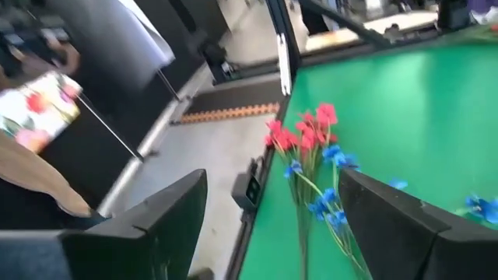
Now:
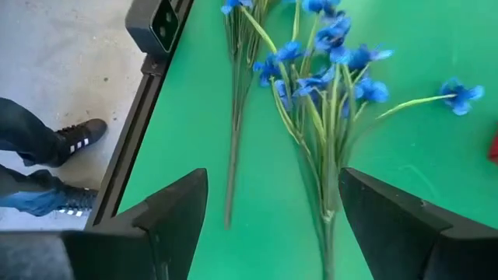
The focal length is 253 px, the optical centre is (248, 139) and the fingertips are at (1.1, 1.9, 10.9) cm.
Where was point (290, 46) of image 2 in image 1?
[329, 190]
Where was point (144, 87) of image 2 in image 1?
[242, 231]
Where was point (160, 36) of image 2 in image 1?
[250, 197]
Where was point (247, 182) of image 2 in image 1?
out of view
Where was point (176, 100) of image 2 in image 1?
[263, 237]
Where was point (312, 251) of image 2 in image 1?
out of view
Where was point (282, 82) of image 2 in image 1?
[331, 215]
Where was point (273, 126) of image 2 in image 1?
[329, 247]
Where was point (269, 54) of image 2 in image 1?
[318, 197]
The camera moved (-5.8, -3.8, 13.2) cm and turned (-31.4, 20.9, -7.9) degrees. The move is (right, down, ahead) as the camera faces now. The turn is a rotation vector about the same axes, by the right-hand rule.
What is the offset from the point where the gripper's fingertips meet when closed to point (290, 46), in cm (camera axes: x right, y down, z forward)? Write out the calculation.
Match in image 1: (329, 190)
Lens distortion: small
Without the rotation = (329, 190) rotated by (31.4, -20.9, 7.9) degrees = (235, 51)
Disparity in x = 235 - 290 = -55 px
Pixels from centre = 235 - 248 = -13 px
Depth = (focal length * move right - pixels from centre * move ahead) / disparity = (253 * (-5.8) - (-13) * 13.2) / (-55) = (-1467.4 - (-171.6)) / (-55) = -1295.8 / (-55) = 23.6 cm
Right of the camera = (x - centre x) * depth / focal length = (290 - 248) * 23.6 / 253 = 3.9 cm
Down from the camera = (y - centre y) * depth / focal length = (46 - 139) * 23.6 / 253 = -8.7 cm
Offset = (right, down, depth) - fingertips = (3.9, -8.7, 23.6) - (1.1, 1.9, 10.9) = (2.8, -10.6, 12.7) cm
Between the fingers? no
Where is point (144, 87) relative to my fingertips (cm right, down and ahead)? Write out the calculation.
Match in image 1: (242, 231)
Lens distortion: small
Without the rotation = (242, 231) rotated by (31.4, -20.9, 7.9) degrees = (141, 80)
Disparity in y = 80 - 87 = -7 px, too small to triangulate
Depth by eye ~ 26.2 cm
Right of the camera = (x - centre x) * depth / focal length = (144 - 248) * 26.2 / 253 = -10.8 cm
Down from the camera = (y - centre y) * depth / focal length = (87 - 139) * 26.2 / 253 = -5.4 cm
Offset = (right, down, depth) - fingertips = (-10.8, -5.4, 26.2) - (1.1, 1.9, 10.9) = (-11.9, -7.3, 15.3) cm
Between the fingers? no
